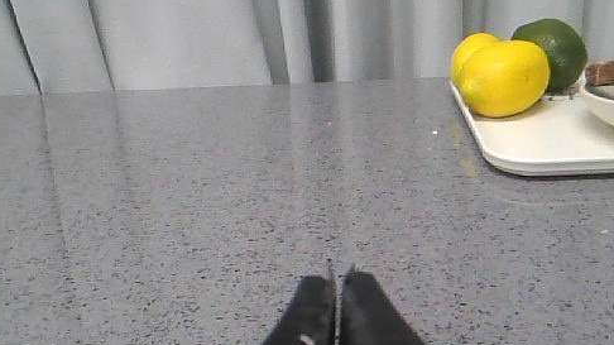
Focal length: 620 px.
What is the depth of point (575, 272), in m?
0.300
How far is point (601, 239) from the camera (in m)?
0.329
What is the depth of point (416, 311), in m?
0.278
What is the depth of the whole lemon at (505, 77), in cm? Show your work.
Actual size ≈ 7.6 cm
Endpoints: (460, 93), (548, 63)
Size in pixels = √((548 − 460)² + (93 − 63)²) = 93 px
Depth = focal length × actual size ÷ size in pixels = 620 × 7.6 ÷ 93 = 50.7 cm
